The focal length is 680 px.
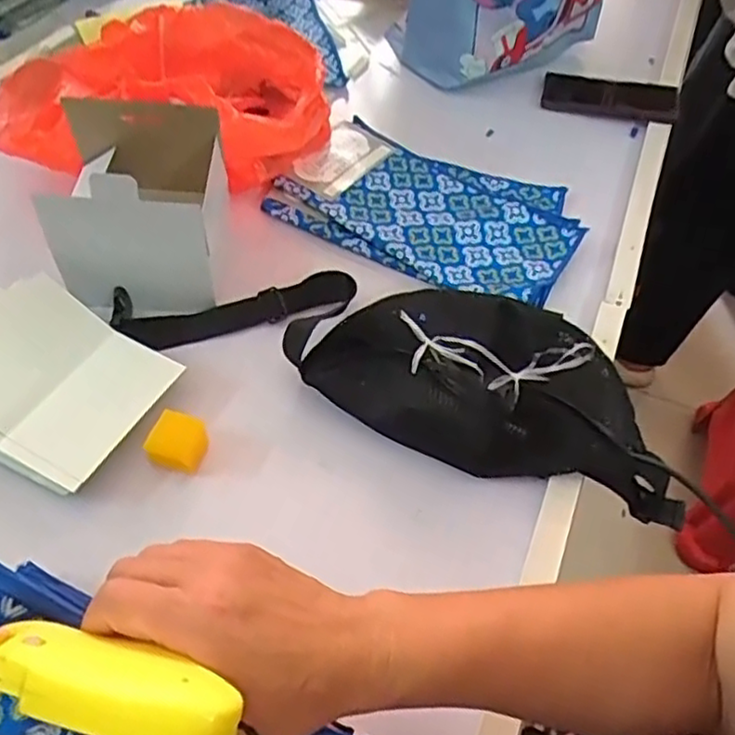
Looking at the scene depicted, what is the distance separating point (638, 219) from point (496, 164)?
1.020 feet

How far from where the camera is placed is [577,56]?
91.6 cm

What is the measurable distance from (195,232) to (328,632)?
35.3cm

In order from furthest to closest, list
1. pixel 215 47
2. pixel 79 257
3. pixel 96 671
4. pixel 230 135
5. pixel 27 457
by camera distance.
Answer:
1. pixel 215 47
2. pixel 230 135
3. pixel 79 257
4. pixel 27 457
5. pixel 96 671

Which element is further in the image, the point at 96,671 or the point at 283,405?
the point at 283,405

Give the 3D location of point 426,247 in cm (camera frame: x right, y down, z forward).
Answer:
(5.7, -11.7, 66.6)

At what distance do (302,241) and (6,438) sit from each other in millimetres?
318

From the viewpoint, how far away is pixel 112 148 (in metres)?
0.585

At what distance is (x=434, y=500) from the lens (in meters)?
0.530

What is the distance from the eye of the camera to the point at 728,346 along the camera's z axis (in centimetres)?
143.5

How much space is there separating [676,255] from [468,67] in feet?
2.753

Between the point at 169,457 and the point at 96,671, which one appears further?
the point at 169,457

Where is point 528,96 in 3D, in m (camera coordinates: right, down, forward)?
(0.199, -0.334, 0.844)

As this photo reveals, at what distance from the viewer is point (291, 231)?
678 millimetres

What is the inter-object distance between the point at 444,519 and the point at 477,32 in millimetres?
581

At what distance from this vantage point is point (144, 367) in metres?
0.549

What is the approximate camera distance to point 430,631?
31.7cm

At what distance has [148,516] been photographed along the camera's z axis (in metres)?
0.512

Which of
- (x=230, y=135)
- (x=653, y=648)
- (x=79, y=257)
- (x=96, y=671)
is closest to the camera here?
(x=96, y=671)

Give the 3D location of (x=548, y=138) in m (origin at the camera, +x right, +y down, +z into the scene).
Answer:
(0.229, -0.291, 0.868)

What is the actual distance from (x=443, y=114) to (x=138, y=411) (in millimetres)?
590

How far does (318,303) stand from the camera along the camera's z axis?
0.612m
